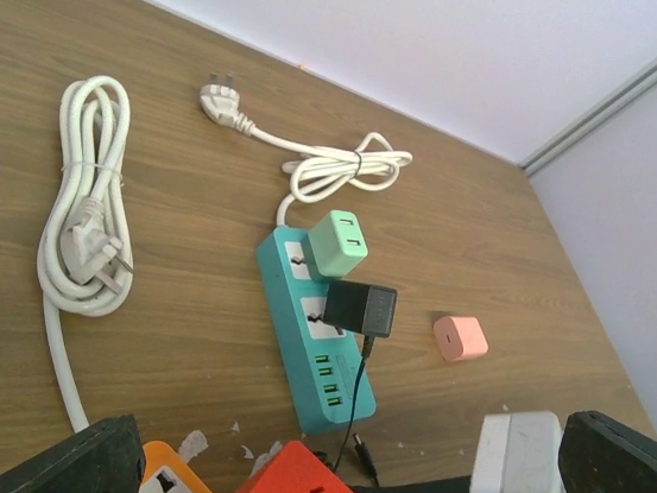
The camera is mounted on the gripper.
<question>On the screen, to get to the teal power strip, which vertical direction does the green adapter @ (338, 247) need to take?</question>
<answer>down</answer>
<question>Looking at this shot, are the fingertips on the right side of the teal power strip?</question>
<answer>Yes.</answer>
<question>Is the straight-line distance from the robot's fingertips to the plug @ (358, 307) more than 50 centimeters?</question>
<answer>No.</answer>
